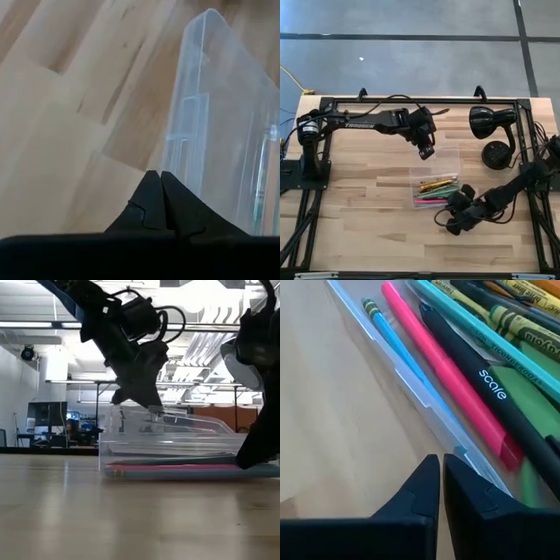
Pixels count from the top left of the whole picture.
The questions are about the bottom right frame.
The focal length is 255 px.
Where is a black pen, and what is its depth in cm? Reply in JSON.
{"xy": [497, 397], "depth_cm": 12.6}
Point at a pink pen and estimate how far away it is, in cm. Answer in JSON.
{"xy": [445, 361], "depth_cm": 14.3}
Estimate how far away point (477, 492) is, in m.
0.070
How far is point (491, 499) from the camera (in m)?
0.065
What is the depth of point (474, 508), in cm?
6.1
